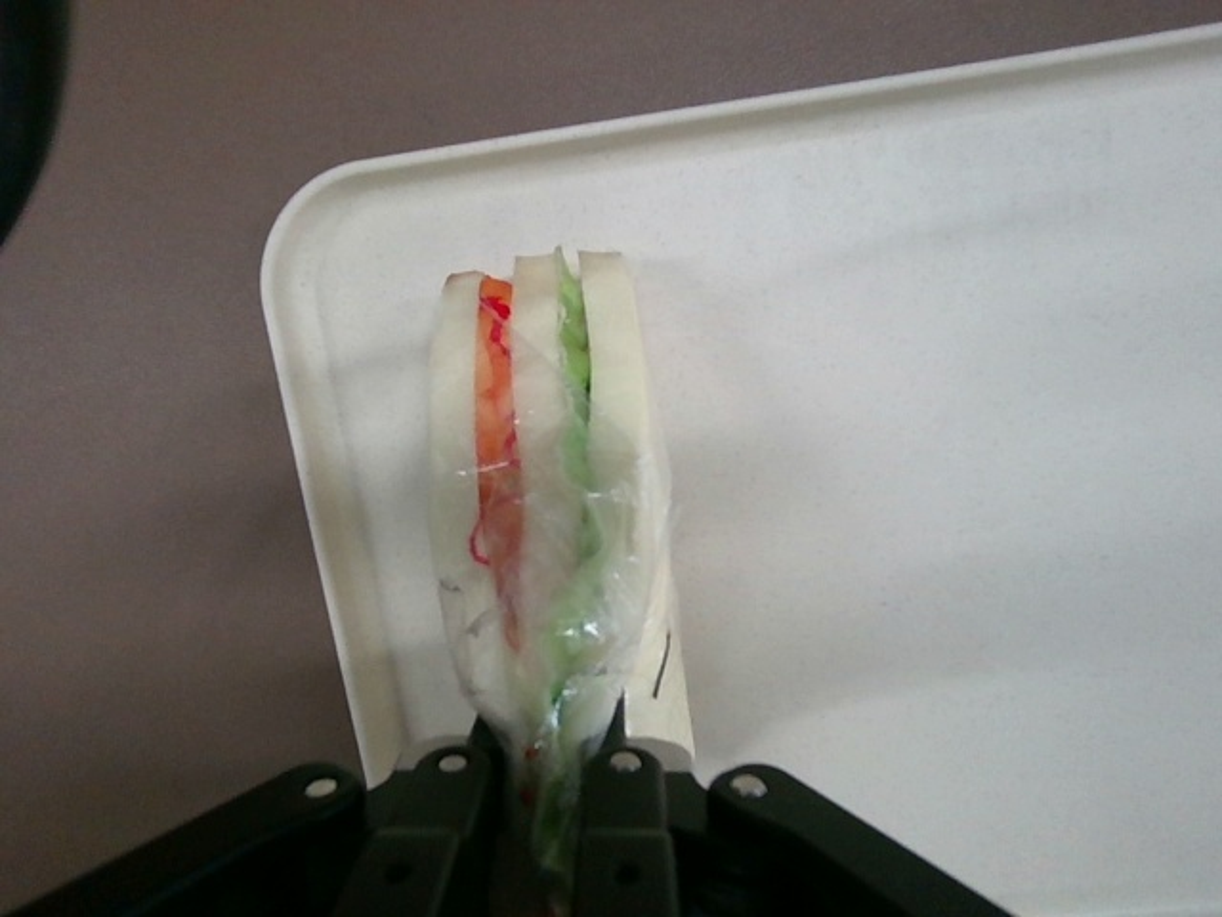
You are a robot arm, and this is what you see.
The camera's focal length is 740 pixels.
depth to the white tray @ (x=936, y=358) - 0.206 m
